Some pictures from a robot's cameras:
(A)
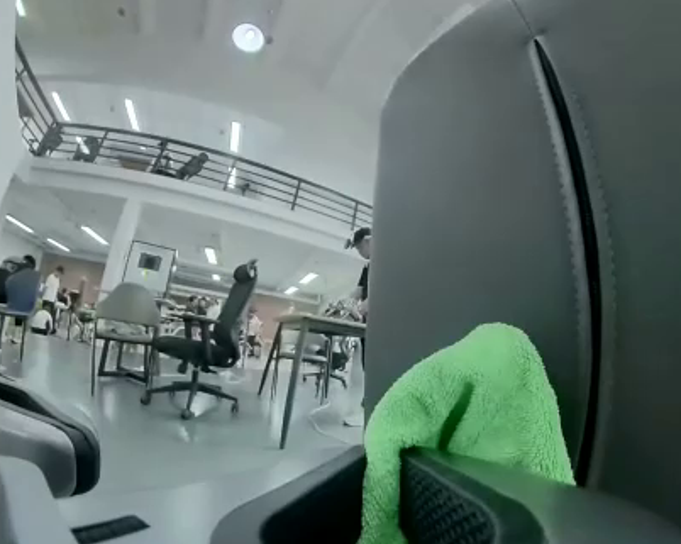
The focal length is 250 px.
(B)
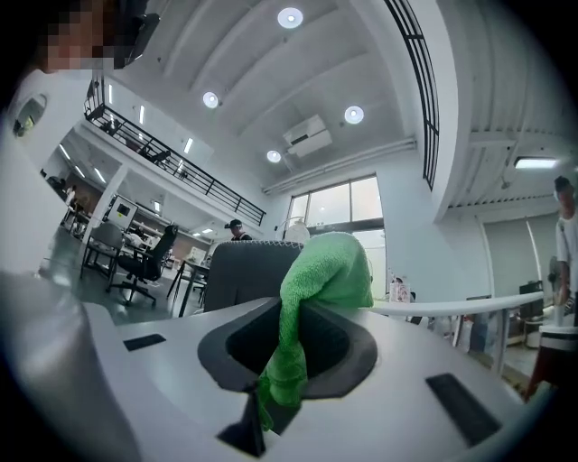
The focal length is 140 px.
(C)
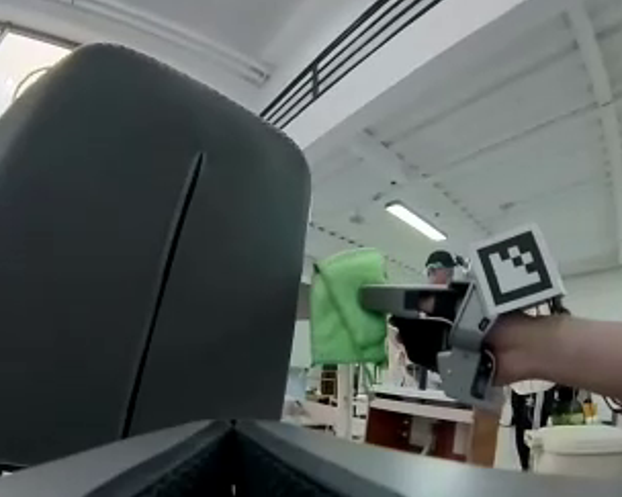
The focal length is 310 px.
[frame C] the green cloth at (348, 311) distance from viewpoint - 0.36 m
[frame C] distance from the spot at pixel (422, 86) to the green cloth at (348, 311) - 2.35 m
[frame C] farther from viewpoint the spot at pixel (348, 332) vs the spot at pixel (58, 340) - the spot at pixel (348, 332)
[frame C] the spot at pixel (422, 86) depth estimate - 2.19 m
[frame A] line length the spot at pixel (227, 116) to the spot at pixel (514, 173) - 7.02 m
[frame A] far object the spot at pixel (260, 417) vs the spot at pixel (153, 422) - the spot at pixel (260, 417)
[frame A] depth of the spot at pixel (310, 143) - 5.77 m
